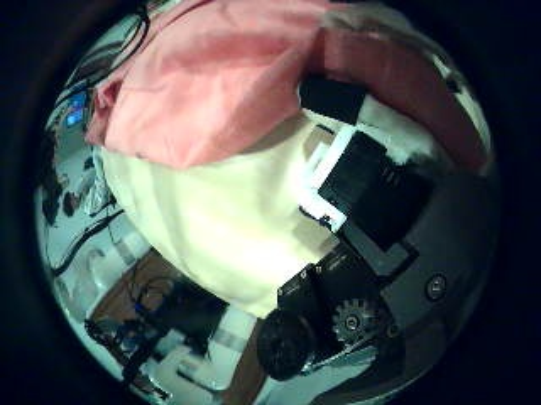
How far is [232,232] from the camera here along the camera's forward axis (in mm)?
126

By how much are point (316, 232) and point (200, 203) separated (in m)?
0.11

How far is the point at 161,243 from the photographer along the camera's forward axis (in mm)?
252

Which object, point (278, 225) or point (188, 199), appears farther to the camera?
point (188, 199)

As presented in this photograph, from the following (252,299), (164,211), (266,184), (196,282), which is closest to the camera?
(266,184)

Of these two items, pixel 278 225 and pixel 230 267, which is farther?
pixel 230 267

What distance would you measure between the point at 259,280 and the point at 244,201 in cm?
12.5

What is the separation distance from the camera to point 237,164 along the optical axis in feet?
0.30

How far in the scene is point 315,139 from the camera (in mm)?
66

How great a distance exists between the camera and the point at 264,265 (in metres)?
0.14

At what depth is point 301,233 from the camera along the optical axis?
0.10 meters

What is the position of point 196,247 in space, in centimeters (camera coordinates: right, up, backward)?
(-10.7, -7.4, -17.4)

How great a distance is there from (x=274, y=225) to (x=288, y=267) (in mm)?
58

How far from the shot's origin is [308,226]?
3.71 inches

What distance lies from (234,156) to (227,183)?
0.078 feet

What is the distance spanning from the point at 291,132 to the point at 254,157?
1.16 inches

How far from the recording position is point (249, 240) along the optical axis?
0.12 m

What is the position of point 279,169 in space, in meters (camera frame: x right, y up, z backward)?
(0.009, 0.019, -0.082)

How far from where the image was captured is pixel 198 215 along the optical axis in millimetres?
134

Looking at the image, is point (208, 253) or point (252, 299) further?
point (252, 299)

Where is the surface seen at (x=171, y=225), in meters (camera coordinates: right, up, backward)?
(-0.155, -0.043, -0.176)

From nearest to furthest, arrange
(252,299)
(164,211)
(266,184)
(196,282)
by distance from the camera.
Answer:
(266,184) < (164,211) < (252,299) < (196,282)

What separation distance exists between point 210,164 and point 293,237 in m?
0.09
